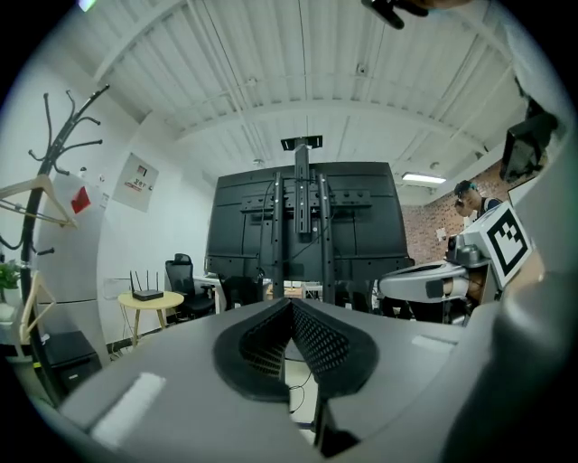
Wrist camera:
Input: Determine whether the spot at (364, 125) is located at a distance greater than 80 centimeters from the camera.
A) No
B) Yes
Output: B
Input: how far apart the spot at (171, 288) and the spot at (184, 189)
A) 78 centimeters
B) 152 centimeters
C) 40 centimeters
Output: B
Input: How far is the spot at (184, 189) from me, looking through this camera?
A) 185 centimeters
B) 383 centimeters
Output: A
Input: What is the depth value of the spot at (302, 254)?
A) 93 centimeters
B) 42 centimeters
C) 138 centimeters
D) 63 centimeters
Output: D
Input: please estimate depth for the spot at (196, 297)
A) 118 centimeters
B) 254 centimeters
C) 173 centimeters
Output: C
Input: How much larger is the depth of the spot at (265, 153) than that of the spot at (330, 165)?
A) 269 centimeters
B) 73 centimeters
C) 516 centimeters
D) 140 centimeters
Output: D
